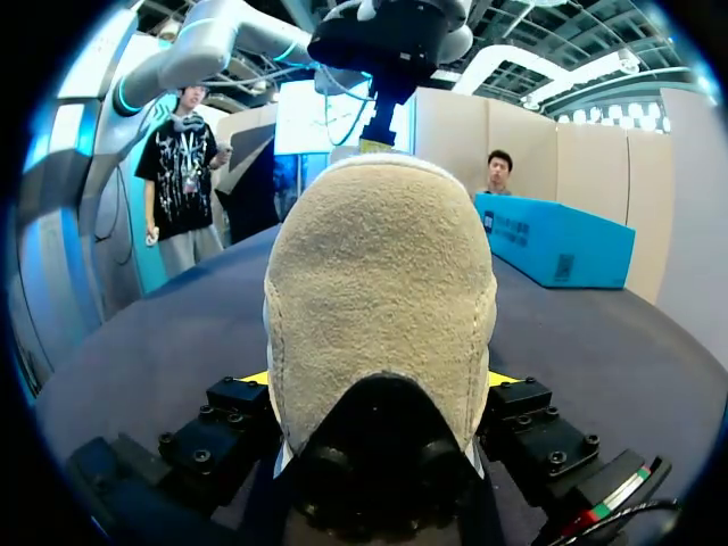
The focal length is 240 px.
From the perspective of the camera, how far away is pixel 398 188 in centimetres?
6.1

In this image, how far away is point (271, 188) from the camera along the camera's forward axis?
74.44 inches

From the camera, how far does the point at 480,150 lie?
170.0cm

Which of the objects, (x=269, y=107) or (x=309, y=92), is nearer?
(x=309, y=92)

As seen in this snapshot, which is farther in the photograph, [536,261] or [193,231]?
[193,231]

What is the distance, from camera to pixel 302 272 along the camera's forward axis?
0.064 metres

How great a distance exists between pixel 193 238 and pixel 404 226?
4.498ft

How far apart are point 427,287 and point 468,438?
2.12 inches

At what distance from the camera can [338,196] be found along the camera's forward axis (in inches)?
2.41

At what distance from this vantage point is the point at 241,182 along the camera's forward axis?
1557 mm

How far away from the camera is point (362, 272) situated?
0.062m

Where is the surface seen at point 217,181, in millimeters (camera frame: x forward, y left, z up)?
(1975, 1743, 1054)

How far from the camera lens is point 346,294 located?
0.062 m

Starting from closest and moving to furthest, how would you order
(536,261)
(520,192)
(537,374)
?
(537,374) → (536,261) → (520,192)

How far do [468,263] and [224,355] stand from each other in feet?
0.645

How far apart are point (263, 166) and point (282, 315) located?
2.127 m

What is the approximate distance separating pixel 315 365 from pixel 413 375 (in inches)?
1.04

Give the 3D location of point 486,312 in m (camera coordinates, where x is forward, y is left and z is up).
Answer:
(0.066, -0.031, -0.010)

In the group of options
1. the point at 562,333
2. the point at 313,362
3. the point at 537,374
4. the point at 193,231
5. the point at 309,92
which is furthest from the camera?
the point at 309,92

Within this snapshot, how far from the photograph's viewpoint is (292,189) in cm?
193.7

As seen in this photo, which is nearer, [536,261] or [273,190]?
[536,261]

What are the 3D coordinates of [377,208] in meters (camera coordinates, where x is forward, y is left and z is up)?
(0.061, 0.001, 0.018)

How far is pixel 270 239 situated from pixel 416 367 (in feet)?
2.029
